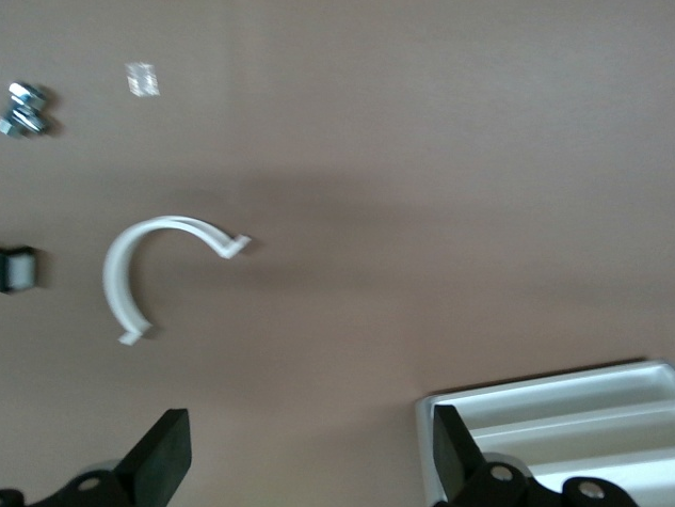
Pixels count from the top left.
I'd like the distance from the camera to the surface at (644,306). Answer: around 44.0cm
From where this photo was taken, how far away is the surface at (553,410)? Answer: around 44.7cm
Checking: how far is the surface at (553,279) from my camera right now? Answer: around 44.1cm
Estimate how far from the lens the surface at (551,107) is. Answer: around 39.5cm
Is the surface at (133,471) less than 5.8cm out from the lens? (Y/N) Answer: N
